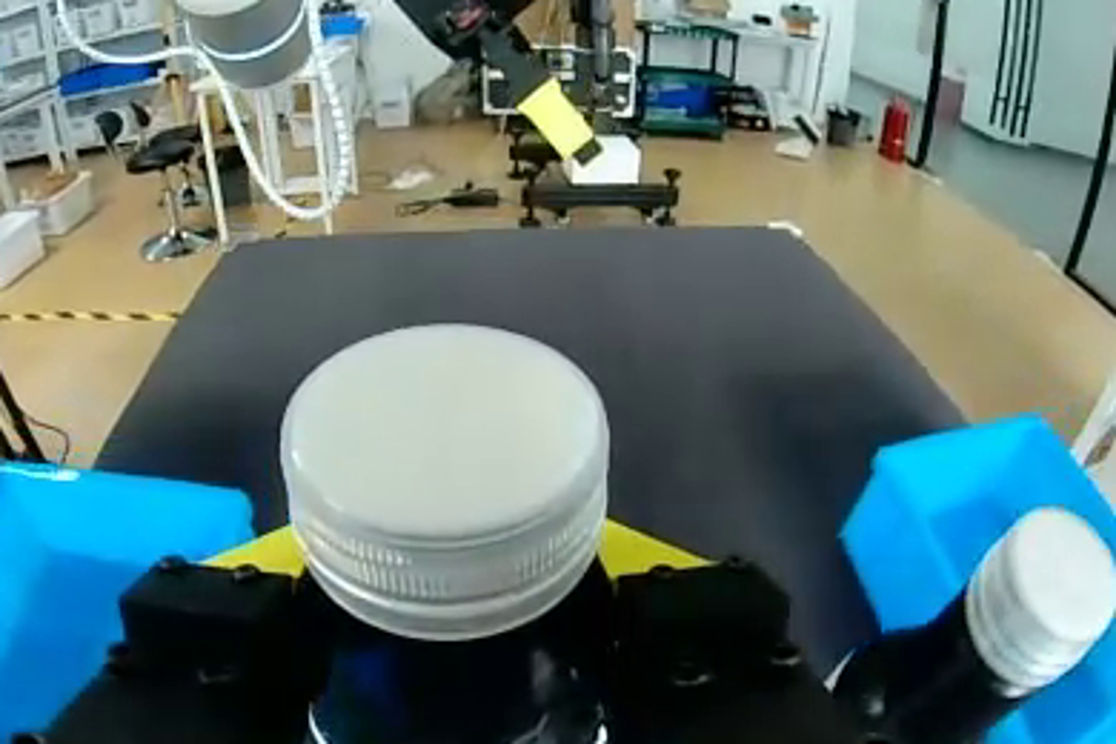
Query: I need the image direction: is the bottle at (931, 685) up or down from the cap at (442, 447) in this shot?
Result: down
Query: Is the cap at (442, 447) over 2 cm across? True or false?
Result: true
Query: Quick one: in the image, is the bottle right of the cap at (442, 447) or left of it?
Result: right
